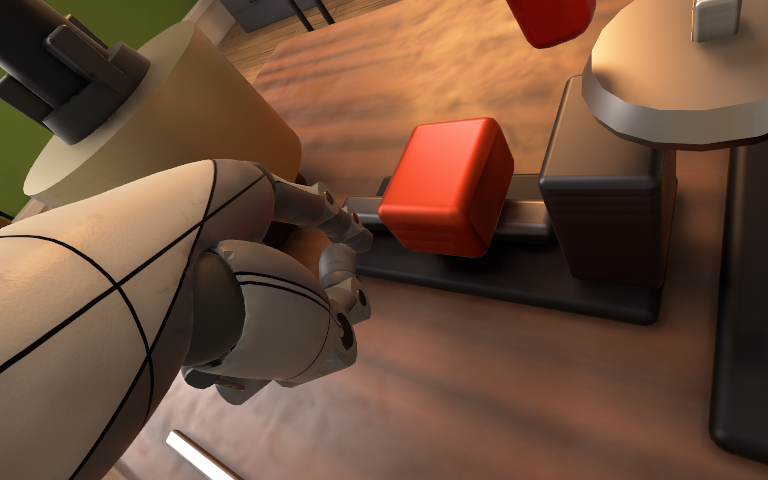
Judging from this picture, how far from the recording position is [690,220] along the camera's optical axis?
210 mm

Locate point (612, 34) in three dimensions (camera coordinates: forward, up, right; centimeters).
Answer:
(13.1, 6.6, 7.4)

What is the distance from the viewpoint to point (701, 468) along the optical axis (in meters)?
0.16

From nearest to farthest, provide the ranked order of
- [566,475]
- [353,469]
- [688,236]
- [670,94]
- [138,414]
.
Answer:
1. [138,414]
2. [670,94]
3. [566,475]
4. [688,236]
5. [353,469]

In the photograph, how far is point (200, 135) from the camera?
27.8cm

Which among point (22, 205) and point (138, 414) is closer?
point (138, 414)

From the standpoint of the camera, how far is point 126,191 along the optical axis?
0.08 metres

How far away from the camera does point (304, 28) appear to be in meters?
3.02

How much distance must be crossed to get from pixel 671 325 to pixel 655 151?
0.321 feet

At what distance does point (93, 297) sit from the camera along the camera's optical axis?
5.8 cm

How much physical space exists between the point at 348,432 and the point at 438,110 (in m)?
0.27

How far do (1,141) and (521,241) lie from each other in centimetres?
414.4

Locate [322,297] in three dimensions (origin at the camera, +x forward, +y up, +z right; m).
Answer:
(0.107, -0.015, -0.016)

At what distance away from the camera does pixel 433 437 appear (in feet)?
0.71

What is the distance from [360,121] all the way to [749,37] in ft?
1.13

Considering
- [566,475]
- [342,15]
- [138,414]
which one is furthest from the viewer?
[342,15]

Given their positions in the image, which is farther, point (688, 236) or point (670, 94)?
point (688, 236)

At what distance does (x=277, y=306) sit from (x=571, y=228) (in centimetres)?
13.1

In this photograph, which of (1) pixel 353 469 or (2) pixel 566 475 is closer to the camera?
(2) pixel 566 475

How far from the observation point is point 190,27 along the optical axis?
30.1cm

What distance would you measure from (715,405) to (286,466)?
0.23 meters

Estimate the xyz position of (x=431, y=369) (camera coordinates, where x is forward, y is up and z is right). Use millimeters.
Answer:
(238, -76, 28)

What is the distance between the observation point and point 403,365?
0.25 metres
